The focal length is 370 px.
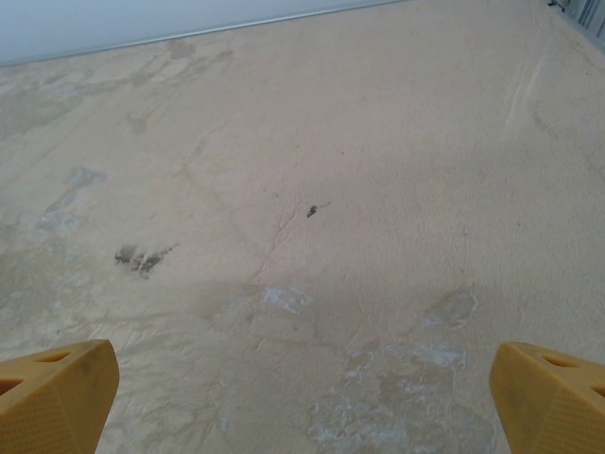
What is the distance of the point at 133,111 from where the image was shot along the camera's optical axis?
0.300 m

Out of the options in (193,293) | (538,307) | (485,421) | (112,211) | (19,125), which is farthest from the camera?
(19,125)

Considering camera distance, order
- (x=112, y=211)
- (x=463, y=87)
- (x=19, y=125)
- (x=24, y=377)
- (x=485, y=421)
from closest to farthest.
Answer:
1. (x=24, y=377)
2. (x=485, y=421)
3. (x=112, y=211)
4. (x=463, y=87)
5. (x=19, y=125)

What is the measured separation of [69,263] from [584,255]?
0.871 ft

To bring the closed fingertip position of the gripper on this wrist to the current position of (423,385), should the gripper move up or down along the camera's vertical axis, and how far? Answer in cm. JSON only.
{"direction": "down", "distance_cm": 3.0}

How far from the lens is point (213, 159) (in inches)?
9.79

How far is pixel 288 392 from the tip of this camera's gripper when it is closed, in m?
0.067

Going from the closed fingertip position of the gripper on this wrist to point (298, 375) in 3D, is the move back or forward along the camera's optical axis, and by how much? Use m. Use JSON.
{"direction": "forward", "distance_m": 0.061}

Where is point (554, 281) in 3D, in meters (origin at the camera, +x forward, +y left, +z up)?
(0.166, -0.114, -0.025)

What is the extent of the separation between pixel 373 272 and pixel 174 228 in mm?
116

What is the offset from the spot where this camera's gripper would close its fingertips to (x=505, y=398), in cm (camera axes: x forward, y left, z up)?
(-0.5, -4.9, -0.8)

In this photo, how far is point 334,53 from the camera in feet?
1.030

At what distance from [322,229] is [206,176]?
3.50 inches

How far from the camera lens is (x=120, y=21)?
44.0cm

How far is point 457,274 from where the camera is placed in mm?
174

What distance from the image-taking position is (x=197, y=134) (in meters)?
0.269

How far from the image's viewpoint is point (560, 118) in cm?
23.0

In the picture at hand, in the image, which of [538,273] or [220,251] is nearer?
[538,273]

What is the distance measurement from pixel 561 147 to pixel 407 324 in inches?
5.82

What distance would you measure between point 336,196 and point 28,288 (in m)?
0.177

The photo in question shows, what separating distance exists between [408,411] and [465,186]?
0.123 m

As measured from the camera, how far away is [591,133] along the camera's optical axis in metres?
0.218

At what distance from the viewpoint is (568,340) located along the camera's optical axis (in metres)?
0.150

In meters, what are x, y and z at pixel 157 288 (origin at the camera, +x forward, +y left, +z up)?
(0.191, 0.073, -0.033)

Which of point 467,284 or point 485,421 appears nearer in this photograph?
point 485,421

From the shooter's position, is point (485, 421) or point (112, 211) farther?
point (112, 211)

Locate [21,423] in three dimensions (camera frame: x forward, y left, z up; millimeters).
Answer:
(65, 49, -35)
